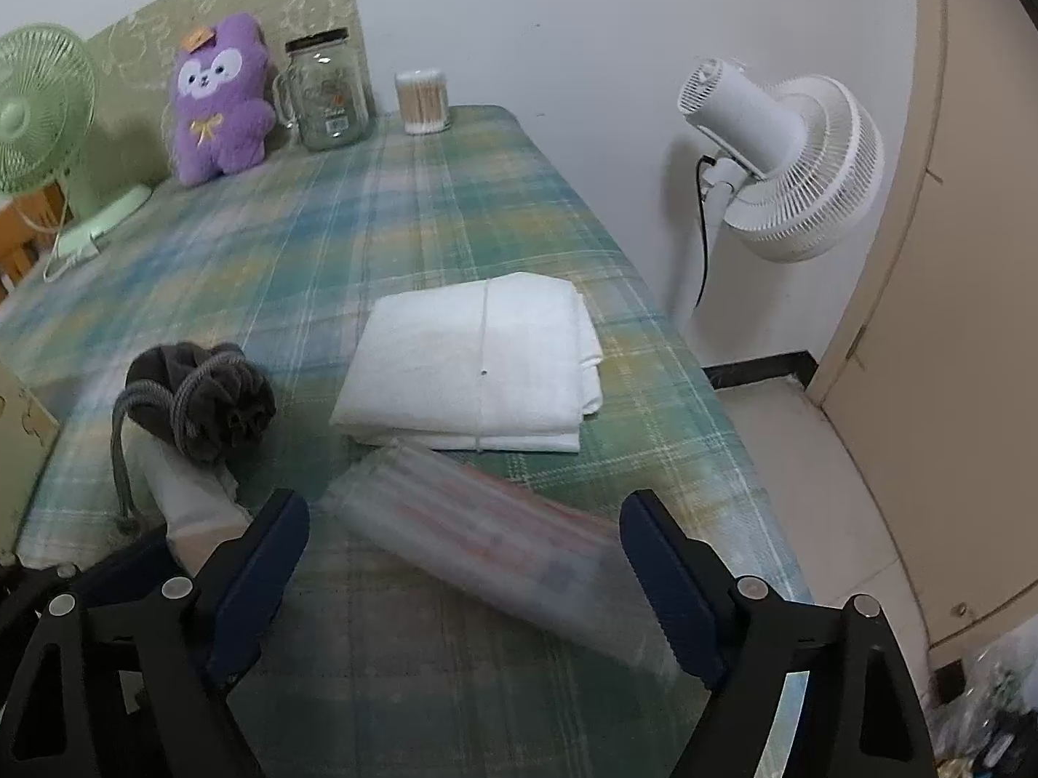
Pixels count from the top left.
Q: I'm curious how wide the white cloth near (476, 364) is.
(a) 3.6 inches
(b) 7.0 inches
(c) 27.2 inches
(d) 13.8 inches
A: a
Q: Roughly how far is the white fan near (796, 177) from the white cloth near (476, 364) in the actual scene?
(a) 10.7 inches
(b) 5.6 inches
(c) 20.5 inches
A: c
